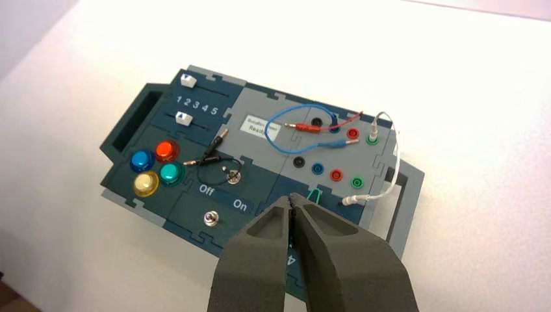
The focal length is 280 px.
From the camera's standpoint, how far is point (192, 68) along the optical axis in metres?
0.406

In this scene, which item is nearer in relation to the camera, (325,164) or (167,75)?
(325,164)

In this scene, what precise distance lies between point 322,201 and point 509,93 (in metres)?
0.347

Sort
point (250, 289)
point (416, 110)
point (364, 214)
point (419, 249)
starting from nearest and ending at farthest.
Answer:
point (250, 289), point (364, 214), point (419, 249), point (416, 110)

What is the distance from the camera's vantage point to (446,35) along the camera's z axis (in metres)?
0.468

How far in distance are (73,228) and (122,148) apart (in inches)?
6.47

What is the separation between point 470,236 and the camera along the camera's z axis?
13.28 inches

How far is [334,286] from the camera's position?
0.235 ft

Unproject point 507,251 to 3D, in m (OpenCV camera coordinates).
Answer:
(0.277, 0.115, 0.325)

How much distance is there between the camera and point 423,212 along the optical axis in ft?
1.172

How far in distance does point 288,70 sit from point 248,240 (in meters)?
0.441

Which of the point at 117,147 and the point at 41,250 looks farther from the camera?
the point at 41,250

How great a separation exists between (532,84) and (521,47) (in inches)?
2.87

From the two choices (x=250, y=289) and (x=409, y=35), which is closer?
(x=250, y=289)

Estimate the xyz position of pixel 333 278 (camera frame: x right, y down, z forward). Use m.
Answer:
(0.016, 0.033, 0.073)

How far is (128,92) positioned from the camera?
526mm

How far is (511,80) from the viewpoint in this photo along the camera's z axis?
0.414m

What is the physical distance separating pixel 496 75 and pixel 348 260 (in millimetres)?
498

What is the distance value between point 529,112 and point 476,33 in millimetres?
161

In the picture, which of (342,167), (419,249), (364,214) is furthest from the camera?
(419,249)

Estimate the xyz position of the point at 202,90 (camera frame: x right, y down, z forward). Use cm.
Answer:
(-10.1, -9.0, 38.7)

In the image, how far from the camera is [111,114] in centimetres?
51.0

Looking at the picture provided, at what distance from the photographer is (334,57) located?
0.484m
